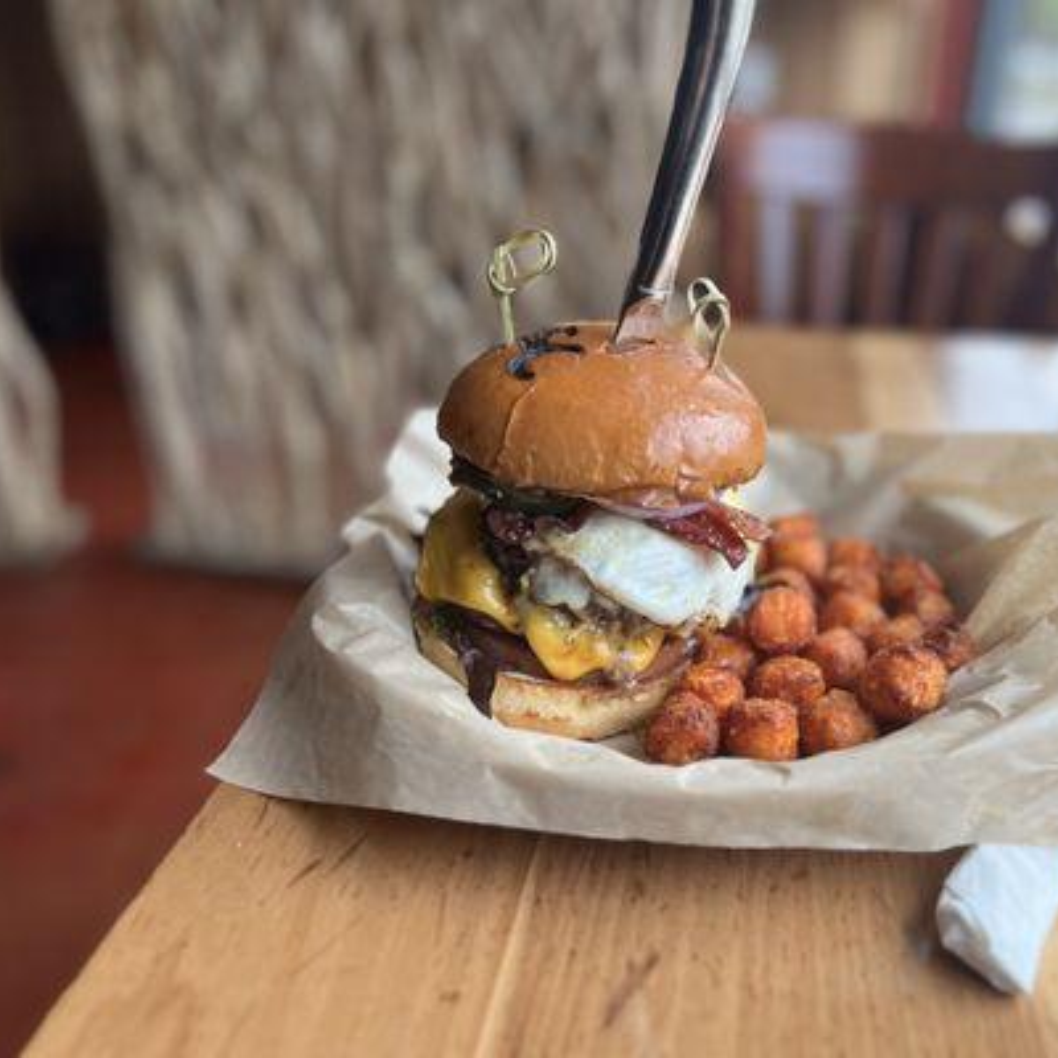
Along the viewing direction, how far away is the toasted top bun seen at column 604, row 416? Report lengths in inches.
I'd estimate 23.8 inches.

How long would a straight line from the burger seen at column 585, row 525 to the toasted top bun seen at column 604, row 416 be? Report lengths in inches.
approx 1.6 inches

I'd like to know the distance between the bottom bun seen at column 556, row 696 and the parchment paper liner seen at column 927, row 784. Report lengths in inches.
About 5.2 inches.

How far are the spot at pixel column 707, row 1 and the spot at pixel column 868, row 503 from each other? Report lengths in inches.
It comes to 10.3 inches.

